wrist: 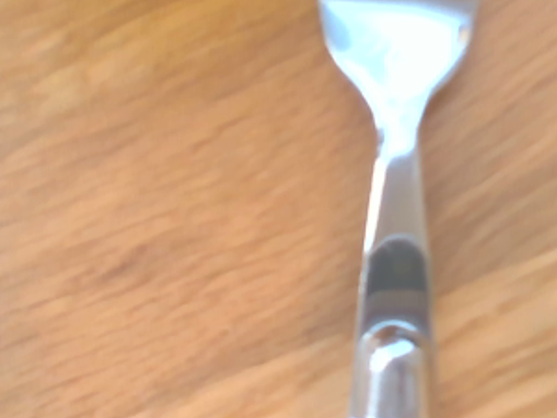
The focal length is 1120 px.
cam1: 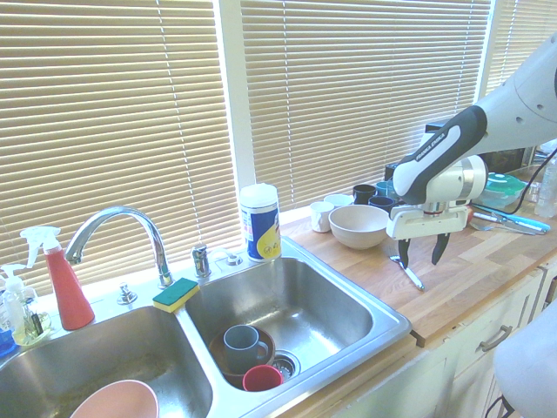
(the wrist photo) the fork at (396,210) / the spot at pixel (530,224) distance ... 0.026m
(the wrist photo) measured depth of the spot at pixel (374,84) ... 0.196m
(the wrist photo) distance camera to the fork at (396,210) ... 0.193m
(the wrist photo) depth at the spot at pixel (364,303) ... 0.190m
